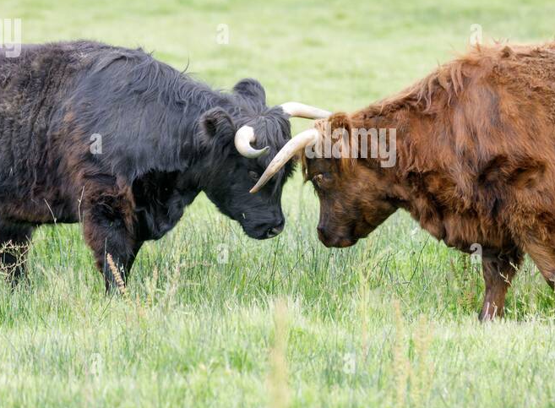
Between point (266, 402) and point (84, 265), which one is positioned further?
point (84, 265)

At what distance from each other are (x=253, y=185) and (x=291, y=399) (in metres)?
2.84

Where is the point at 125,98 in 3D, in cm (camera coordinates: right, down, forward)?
(-86, -60, 781)

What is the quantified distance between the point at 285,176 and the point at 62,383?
8.99 ft

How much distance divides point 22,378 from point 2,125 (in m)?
2.88

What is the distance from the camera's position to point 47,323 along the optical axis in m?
6.65

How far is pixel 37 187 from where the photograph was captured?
790 cm

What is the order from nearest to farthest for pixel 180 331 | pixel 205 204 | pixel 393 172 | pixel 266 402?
pixel 266 402 → pixel 180 331 → pixel 393 172 → pixel 205 204

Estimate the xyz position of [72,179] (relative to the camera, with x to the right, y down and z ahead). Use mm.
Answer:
(-1143, -137, 7731)

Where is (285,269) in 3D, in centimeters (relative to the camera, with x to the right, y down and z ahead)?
(4, 37, 773)

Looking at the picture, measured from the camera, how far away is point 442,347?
5910 mm

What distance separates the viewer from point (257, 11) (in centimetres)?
2210

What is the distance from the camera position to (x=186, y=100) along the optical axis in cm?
782

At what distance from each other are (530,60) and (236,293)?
1.96 m

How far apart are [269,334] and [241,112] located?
2.13 m

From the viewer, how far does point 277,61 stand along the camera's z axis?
17.7 meters

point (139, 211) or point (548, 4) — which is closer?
point (139, 211)

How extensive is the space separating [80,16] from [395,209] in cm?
1462

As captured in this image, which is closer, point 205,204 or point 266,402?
point 266,402

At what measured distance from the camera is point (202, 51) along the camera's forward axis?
18474 millimetres

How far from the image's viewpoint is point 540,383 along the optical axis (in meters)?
5.26

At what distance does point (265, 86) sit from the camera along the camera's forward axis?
52.9ft

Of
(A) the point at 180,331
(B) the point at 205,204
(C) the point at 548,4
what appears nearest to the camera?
(A) the point at 180,331
